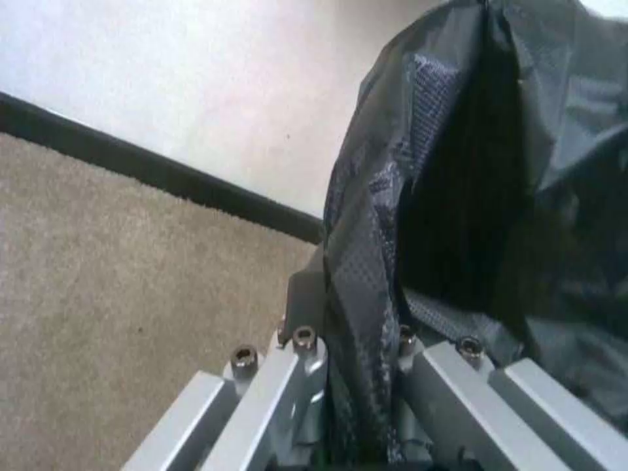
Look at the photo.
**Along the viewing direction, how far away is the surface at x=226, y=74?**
About 45.1 cm.

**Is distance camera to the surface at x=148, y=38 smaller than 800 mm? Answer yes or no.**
Yes.

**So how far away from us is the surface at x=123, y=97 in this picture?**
About 46.0 cm.

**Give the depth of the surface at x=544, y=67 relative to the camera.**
About 13.3 cm.

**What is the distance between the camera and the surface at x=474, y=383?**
About 7.8 cm.

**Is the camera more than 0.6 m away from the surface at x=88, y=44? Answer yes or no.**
No.

